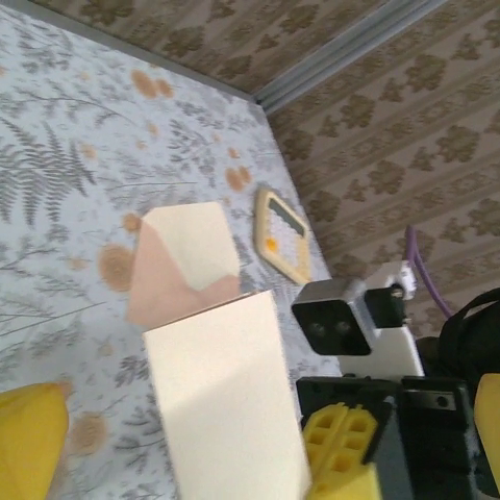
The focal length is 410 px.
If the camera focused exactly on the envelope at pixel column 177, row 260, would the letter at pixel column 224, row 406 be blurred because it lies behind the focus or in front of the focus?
in front of the focus

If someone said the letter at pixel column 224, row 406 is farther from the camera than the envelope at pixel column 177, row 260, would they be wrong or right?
wrong

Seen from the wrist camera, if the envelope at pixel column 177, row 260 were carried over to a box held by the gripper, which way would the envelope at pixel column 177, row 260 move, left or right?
right

